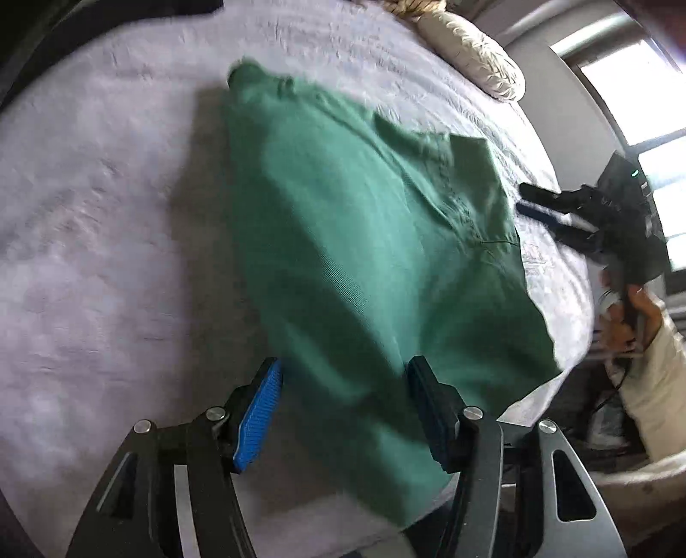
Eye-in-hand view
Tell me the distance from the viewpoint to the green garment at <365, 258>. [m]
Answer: 0.152 m
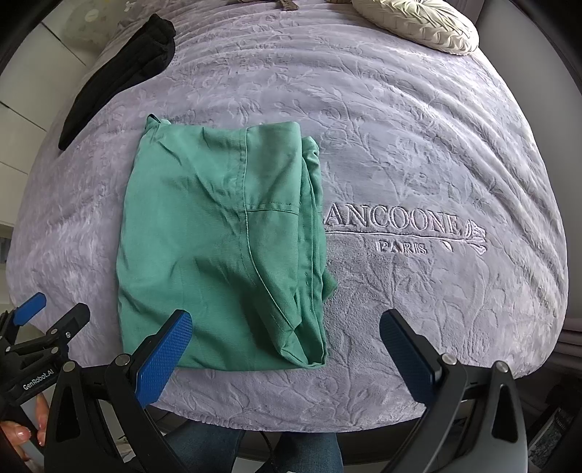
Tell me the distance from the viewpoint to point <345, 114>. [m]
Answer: 0.244 m
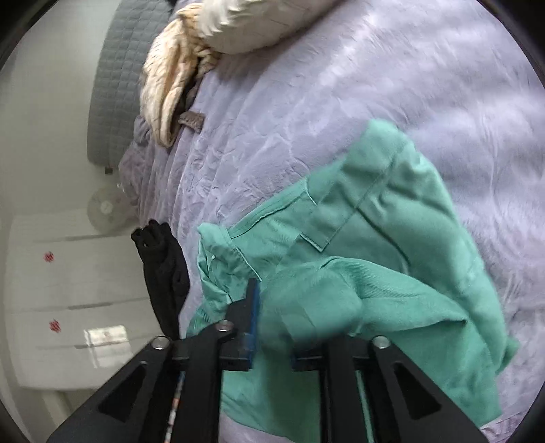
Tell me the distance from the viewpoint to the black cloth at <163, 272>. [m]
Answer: 0.509 m
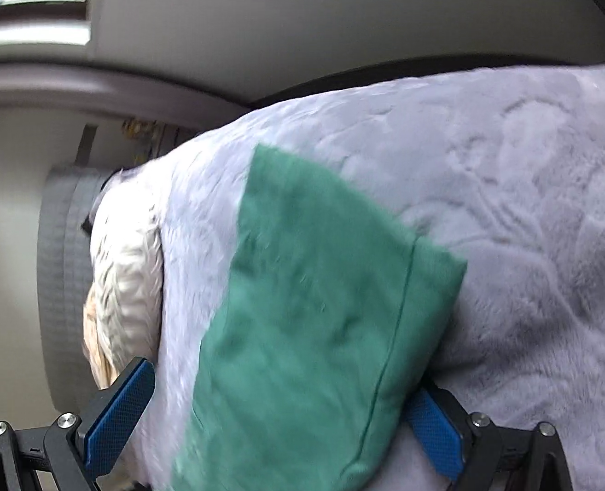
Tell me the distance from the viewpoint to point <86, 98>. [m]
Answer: 0.911 m
